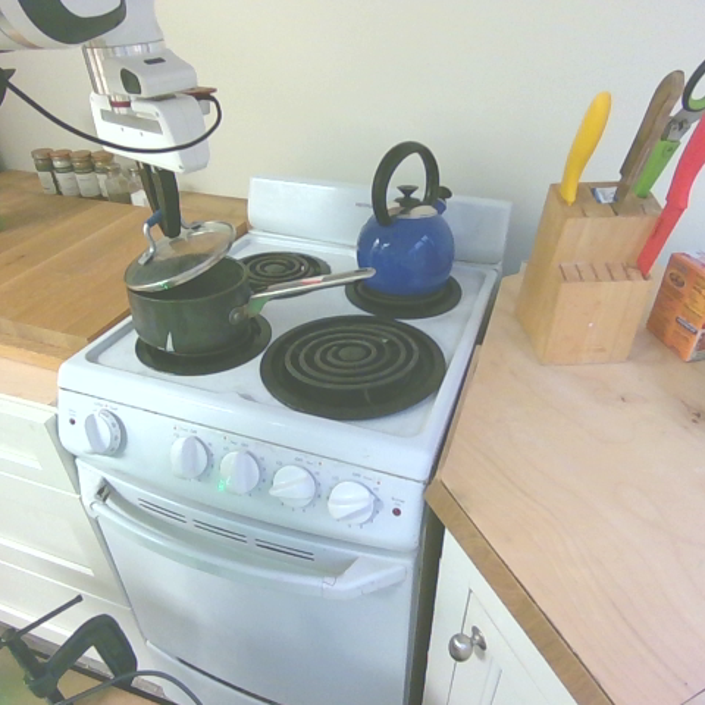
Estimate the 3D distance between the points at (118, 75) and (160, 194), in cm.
13.7
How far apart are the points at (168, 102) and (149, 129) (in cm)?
5.6
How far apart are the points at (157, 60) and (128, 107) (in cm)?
6.5
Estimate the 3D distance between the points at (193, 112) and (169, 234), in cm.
17.1
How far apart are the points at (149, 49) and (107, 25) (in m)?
0.055
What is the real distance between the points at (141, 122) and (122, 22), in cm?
9.7
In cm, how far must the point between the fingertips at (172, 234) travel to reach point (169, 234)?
1.4
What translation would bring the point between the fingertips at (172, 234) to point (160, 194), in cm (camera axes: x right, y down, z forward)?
0.1, -3.7, -4.8
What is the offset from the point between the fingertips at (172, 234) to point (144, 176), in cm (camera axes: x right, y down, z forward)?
-2.2, -6.1, -3.8
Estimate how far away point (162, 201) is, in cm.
68.7
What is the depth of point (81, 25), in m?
0.511
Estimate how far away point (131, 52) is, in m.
0.582
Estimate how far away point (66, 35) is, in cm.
51.2
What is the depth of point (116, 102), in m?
0.620
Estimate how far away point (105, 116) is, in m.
0.687
